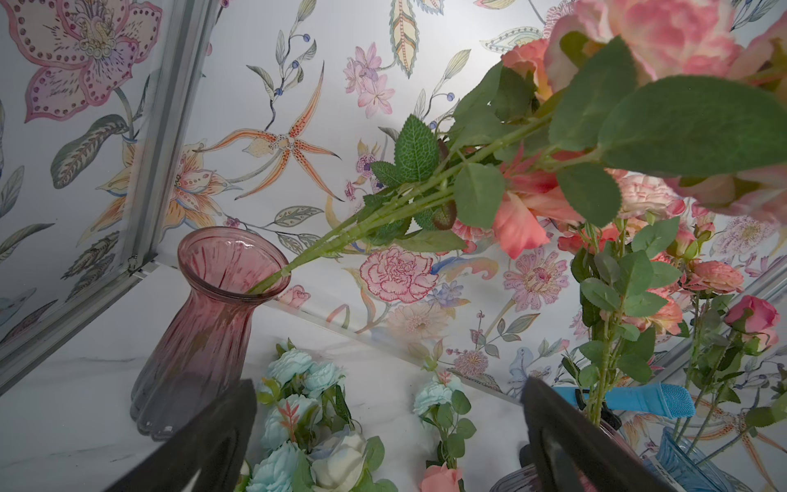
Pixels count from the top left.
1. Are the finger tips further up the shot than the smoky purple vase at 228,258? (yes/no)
No.
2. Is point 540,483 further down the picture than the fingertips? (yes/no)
Yes.
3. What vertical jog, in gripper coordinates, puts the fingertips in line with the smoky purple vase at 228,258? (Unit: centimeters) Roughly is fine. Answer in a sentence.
For the arm to point straight at the smoky purple vase at 228,258, its up/down shift in the gripper's frame is 6 cm down.
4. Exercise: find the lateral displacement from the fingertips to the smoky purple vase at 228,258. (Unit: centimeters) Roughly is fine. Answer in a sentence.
Centering the tool tip on the smoky purple vase at 228,258 calls for a sideways translation of 17 cm left.
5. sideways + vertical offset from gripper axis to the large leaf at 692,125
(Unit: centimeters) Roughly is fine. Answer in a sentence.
The alignment correction needed for the large leaf at 692,125 in the gripper's own frame is 11 cm right and 8 cm up.
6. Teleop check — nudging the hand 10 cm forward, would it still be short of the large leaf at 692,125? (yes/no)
no
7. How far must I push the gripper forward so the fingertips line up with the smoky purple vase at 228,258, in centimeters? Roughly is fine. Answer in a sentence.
To be level with the smoky purple vase at 228,258, the gripper must still advance 19 cm.
